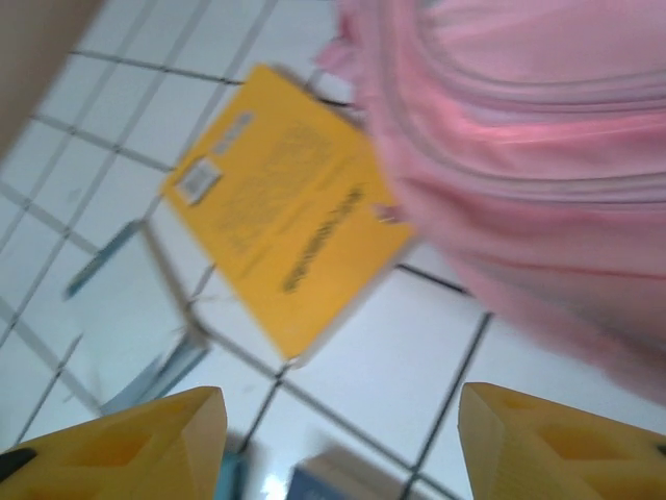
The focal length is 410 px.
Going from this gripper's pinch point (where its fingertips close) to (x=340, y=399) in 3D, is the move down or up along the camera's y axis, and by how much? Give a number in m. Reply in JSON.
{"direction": "down", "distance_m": 0.052}

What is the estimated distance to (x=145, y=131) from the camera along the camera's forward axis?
41.5 centimetres

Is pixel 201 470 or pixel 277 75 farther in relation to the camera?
pixel 277 75

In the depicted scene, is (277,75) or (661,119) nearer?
(661,119)

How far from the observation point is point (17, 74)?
536mm

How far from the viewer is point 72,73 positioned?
0.524m

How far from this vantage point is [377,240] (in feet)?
0.828

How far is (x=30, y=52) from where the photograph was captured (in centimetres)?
53.9

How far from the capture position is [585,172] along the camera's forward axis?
5.17 inches

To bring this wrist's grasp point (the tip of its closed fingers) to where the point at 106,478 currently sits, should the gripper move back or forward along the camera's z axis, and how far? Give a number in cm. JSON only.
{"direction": "back", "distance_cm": 3.6}

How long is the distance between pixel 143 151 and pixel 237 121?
12.9cm

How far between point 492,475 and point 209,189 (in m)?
0.299

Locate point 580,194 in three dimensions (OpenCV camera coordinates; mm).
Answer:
(80, -19, 132)

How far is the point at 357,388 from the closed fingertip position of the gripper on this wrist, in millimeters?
158

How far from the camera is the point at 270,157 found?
0.311m

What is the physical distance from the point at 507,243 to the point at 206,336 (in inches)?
9.08

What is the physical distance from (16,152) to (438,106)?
0.573m

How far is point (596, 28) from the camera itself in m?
0.128

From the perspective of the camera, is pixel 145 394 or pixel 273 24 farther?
pixel 273 24

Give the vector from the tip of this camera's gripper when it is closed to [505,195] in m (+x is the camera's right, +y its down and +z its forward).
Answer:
(0.059, -0.055, 0.052)

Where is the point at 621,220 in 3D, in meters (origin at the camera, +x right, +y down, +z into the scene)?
(0.090, -0.011, 0.127)

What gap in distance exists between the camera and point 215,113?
1.239ft

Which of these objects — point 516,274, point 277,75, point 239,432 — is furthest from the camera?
point 277,75

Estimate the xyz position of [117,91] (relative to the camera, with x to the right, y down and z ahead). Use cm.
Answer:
(-24.6, -18.6, 46.4)

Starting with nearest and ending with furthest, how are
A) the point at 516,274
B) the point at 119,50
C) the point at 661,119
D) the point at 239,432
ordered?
the point at 661,119, the point at 516,274, the point at 239,432, the point at 119,50

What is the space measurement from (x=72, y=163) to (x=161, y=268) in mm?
218
